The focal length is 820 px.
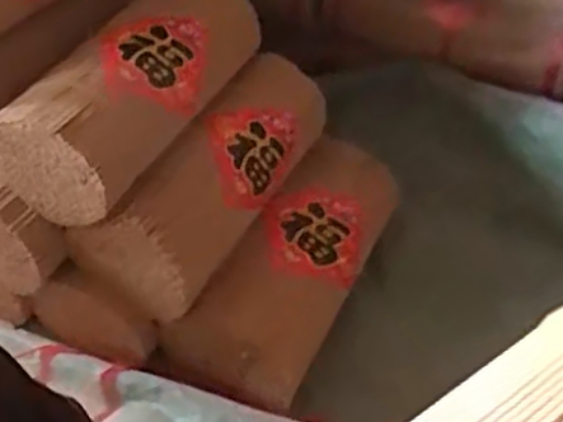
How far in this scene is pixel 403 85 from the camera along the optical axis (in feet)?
3.812

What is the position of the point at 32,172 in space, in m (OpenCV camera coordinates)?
(-0.249, -0.038, 0.791)

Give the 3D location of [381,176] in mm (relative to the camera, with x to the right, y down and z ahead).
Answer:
(117, -43, 1028)

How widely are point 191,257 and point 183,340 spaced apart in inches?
3.81

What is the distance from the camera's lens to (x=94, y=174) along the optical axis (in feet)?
2.436

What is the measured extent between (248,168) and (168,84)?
13.6cm

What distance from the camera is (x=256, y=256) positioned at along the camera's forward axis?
2.953ft

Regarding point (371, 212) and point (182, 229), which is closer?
point (182, 229)

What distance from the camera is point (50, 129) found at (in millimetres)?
734

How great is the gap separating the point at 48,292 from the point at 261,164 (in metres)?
0.274

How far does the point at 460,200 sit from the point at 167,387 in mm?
442

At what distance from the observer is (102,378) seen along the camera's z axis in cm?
86.4

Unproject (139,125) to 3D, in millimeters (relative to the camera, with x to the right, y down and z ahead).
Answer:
(-140, -85, 796)

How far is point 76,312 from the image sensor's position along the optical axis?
894mm

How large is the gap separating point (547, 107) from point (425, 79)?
0.530 feet

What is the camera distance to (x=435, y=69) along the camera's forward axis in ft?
3.669

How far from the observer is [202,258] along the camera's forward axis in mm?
817

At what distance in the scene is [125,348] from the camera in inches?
35.34

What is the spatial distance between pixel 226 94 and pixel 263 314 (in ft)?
0.824

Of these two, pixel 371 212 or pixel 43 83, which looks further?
pixel 371 212
